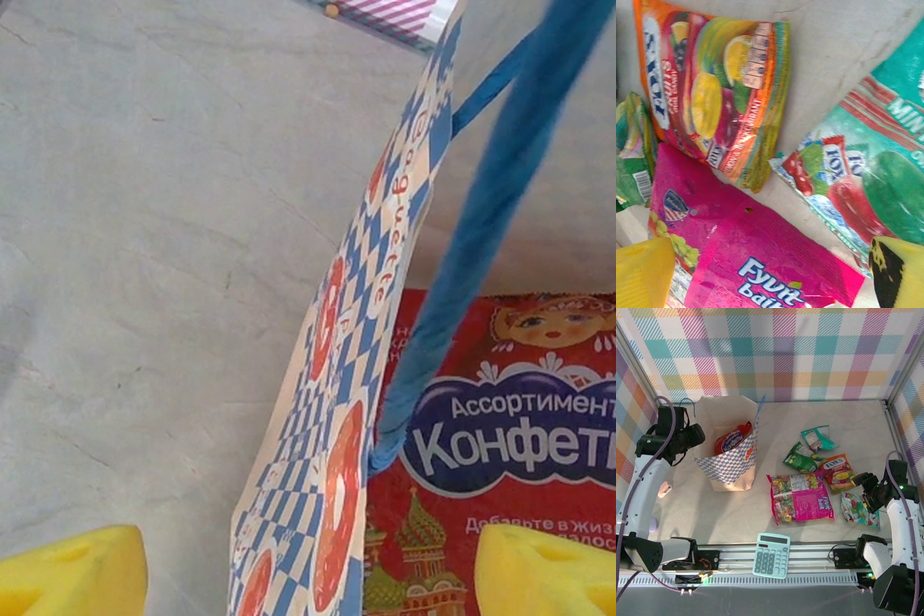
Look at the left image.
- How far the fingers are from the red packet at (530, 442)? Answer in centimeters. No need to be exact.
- 20 cm
